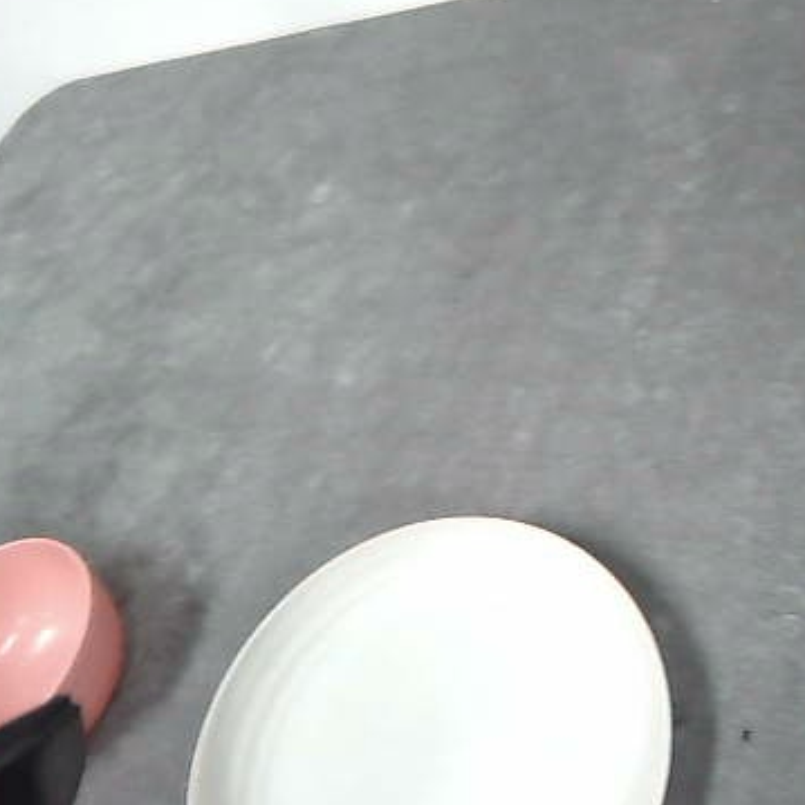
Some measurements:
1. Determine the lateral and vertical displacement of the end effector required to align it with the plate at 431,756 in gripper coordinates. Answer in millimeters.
left by 9 mm, down by 178 mm
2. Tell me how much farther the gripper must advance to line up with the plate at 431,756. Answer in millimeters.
roughly 235 mm
